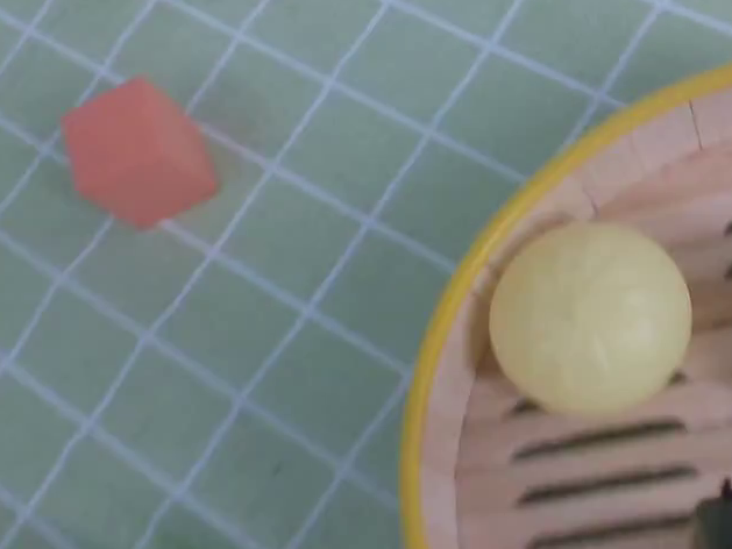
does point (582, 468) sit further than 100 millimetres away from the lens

yes

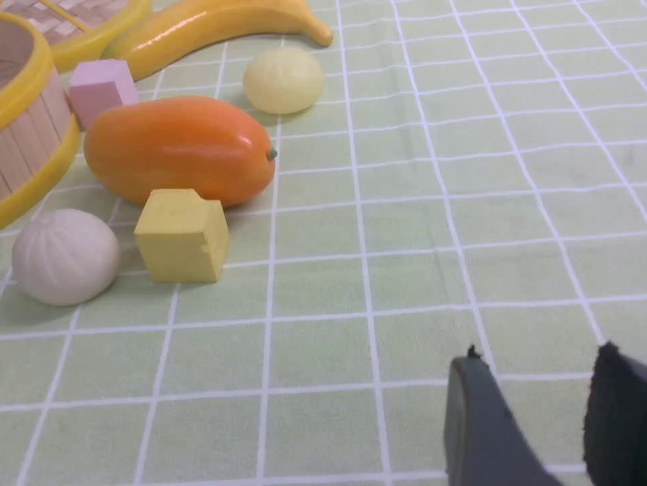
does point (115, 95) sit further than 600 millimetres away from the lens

no

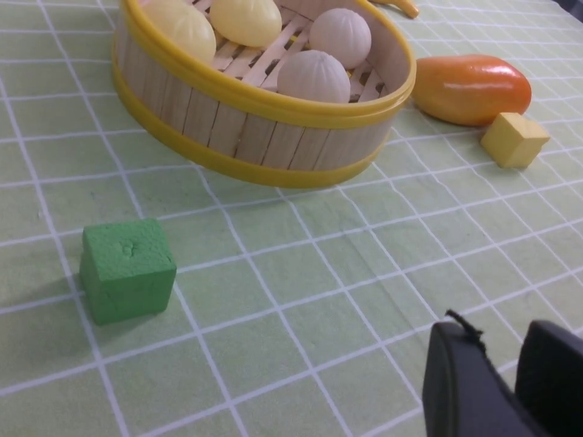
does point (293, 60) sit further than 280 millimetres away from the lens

yes

